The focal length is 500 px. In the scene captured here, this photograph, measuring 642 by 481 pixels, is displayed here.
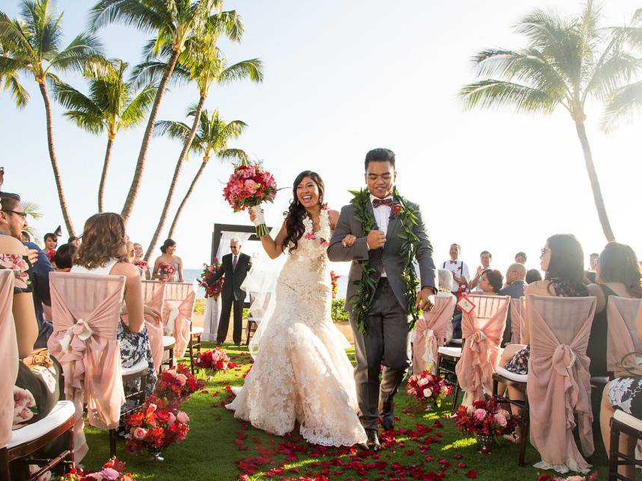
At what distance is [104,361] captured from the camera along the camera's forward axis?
362 cm

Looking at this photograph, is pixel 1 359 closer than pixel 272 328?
Yes

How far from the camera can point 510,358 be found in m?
4.72

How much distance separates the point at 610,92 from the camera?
641 inches

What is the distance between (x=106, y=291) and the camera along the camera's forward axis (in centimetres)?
362

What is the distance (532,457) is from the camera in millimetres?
4369

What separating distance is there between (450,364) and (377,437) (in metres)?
3.24

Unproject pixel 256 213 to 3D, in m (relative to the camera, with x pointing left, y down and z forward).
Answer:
(0.64, -0.27, 4.94)

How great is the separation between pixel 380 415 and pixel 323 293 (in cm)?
130

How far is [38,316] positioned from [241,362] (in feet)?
17.0

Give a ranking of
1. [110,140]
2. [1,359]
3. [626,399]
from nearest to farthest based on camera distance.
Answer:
[1,359] < [626,399] < [110,140]

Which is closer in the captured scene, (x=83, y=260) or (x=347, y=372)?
(x=83, y=260)

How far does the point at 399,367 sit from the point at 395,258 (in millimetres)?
950

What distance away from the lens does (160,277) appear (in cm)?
1031

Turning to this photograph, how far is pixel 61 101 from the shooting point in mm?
19492

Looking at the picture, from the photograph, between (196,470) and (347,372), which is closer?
(196,470)

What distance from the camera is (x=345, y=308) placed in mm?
4572

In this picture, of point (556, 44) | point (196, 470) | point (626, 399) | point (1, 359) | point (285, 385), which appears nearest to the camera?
point (1, 359)

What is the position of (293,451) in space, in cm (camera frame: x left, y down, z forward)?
(23, 177, 422)

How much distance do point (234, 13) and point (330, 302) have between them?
16472 mm

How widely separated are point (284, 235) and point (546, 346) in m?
2.64

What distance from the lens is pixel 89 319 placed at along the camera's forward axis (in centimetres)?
366

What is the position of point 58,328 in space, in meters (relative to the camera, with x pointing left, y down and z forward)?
(1.96, 0.66, 3.70)
